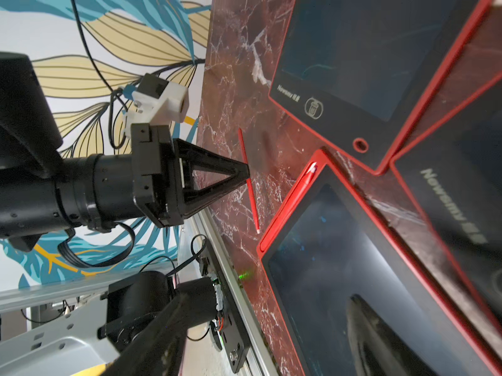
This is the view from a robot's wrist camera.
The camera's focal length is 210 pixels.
[request] Given the wrist camera frame, should the end effector be moved up or down to point directly at the tablet near (368, 56)?
[reply] up
[request] Which way to the thin red stylus from the tool tip, left or right?
[reply] left
[request] Operator question: is the tablet near (368, 56) to the gripper's left in this view? True or false?
[reply] false
